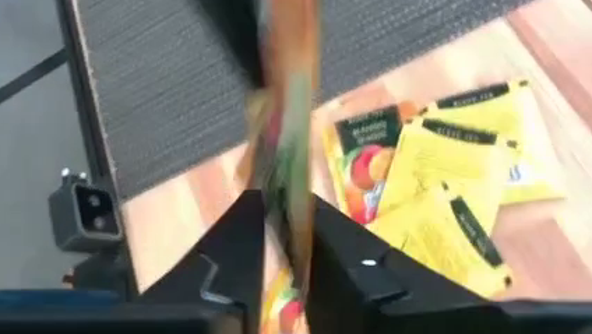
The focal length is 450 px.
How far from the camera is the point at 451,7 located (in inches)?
12.97

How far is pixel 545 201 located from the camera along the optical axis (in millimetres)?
286

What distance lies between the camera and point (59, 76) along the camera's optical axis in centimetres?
153.1

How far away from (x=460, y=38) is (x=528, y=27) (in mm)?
41

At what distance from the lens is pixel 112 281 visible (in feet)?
1.155

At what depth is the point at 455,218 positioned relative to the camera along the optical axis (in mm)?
285

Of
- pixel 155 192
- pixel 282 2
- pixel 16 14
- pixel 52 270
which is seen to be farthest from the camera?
pixel 16 14

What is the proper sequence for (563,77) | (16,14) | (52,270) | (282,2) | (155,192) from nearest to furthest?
(282,2) → (563,77) → (155,192) → (52,270) → (16,14)

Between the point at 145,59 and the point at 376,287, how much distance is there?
0.378 metres

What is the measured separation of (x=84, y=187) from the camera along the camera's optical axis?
33.1 cm

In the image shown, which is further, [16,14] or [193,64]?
[16,14]

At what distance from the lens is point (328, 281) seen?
80 millimetres

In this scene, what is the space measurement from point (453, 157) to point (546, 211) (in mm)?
59

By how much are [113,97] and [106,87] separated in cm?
1.4

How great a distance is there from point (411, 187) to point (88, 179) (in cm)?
26.5

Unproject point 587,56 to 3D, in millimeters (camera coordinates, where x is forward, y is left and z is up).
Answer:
(299, -178, 69)

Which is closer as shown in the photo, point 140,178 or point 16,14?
point 140,178

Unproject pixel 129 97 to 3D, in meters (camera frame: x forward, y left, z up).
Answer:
(0.390, 0.149, 0.062)

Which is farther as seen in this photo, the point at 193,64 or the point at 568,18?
the point at 193,64

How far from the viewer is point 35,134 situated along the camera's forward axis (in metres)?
1.496

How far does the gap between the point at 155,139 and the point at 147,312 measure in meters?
0.354

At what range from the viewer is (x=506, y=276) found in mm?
276

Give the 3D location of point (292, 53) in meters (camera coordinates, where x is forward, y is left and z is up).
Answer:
(0.095, 0.001, 0.024)
